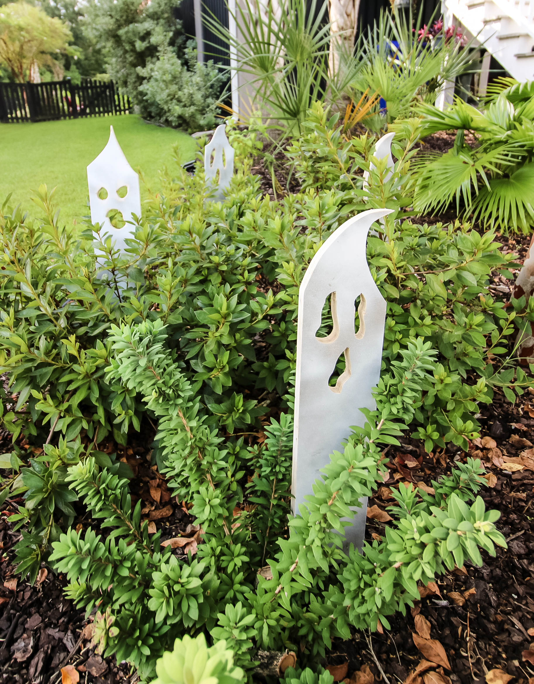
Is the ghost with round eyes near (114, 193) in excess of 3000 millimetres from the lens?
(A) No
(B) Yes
A
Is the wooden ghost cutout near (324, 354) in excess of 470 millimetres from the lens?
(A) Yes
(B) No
A
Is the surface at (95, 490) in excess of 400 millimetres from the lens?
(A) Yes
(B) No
A
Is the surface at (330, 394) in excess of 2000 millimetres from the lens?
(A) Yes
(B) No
B
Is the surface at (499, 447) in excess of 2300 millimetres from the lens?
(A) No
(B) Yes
A
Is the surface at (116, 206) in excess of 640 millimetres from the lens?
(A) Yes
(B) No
A
